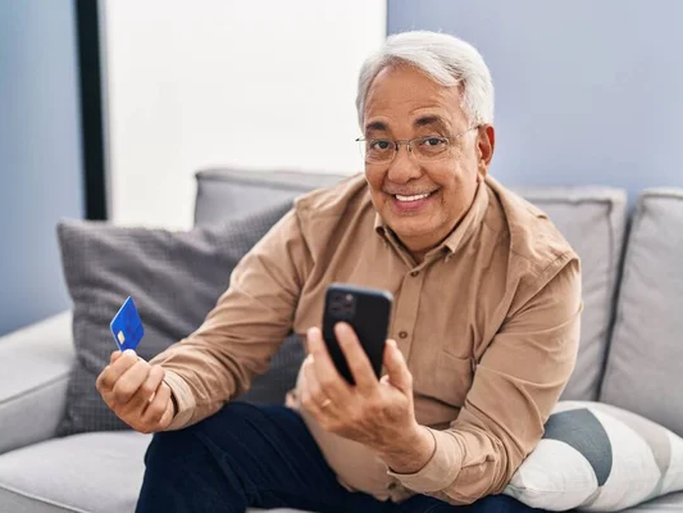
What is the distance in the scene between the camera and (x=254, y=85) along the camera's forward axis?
242 cm

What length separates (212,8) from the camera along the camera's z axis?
245 centimetres

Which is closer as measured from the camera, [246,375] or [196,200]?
[246,375]

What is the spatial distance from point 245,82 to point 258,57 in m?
0.09

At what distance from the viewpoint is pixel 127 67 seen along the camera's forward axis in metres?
2.66

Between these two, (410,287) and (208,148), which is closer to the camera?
(410,287)

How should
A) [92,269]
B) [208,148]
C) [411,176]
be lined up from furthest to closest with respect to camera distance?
[208,148]
[92,269]
[411,176]

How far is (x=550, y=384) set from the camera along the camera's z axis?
1.23m

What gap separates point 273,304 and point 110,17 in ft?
5.34

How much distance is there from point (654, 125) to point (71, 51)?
1.87m

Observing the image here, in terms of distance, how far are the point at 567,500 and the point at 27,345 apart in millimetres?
1208

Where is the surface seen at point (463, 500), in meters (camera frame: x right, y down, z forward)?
(0.17, 0.35, 1.16)

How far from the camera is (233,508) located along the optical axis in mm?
1308

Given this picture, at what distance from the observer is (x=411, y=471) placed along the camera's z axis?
42.5 inches

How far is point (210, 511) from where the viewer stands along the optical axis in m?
1.27

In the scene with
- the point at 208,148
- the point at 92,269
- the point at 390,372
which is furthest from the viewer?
the point at 208,148

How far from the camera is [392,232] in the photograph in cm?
138

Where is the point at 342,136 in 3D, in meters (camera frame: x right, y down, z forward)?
(0.00, -0.34, 2.30)

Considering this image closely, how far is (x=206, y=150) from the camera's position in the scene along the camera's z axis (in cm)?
256

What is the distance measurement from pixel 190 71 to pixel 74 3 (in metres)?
0.50

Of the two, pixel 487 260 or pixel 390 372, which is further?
pixel 487 260

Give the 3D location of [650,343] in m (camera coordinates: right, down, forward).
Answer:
(0.59, 0.17, 1.55)

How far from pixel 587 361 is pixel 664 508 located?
342 millimetres
